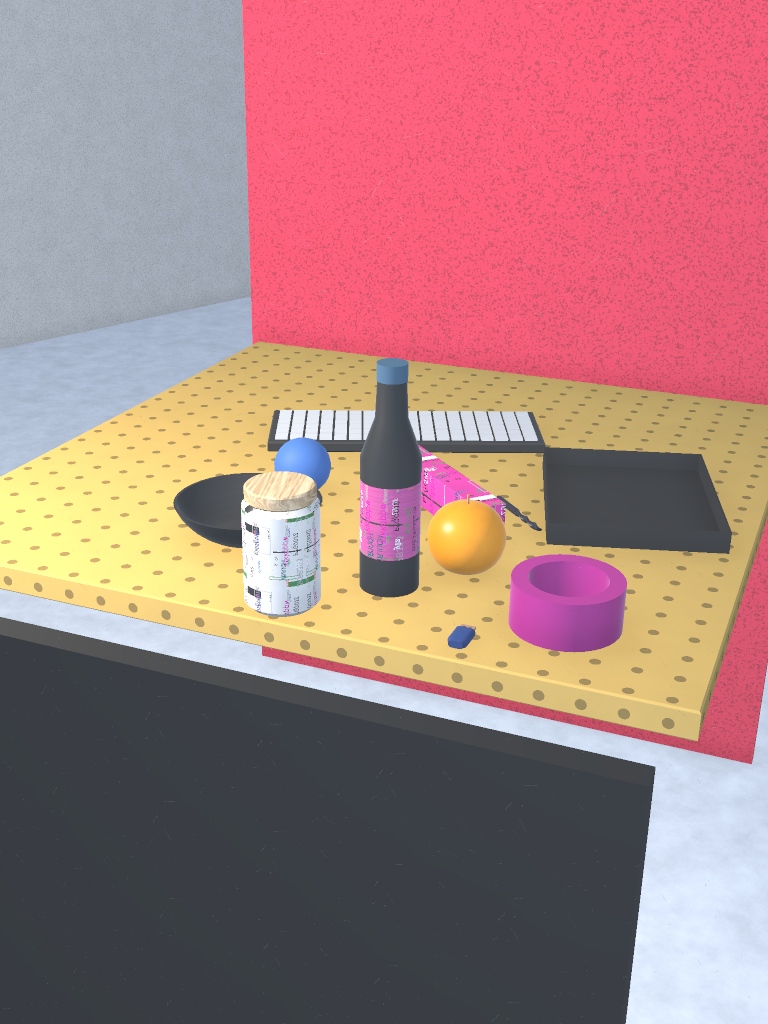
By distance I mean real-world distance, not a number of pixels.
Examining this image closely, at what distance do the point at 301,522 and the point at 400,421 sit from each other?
134mm

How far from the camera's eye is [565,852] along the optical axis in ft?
2.296

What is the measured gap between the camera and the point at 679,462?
154.3 centimetres

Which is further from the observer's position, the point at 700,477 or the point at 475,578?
the point at 700,477

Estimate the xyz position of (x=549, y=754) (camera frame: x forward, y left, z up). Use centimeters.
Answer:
(69.0, -9.2, -13.5)

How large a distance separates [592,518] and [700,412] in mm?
447

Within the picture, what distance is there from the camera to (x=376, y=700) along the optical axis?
7.173ft

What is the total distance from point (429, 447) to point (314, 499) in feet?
1.514

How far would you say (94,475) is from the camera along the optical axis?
1515mm

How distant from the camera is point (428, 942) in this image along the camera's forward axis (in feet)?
2.505

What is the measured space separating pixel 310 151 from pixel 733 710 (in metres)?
1.112

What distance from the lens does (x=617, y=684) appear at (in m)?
1.077

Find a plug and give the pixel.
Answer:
[461,636]

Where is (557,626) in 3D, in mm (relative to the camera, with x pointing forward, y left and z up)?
(1121, -157, -103)

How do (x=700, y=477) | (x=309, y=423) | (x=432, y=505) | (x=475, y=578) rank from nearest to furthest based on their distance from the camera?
(x=475, y=578) → (x=432, y=505) → (x=700, y=477) → (x=309, y=423)

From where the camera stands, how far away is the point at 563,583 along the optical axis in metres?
1.203

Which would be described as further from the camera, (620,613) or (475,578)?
(475,578)

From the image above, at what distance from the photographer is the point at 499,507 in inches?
52.28
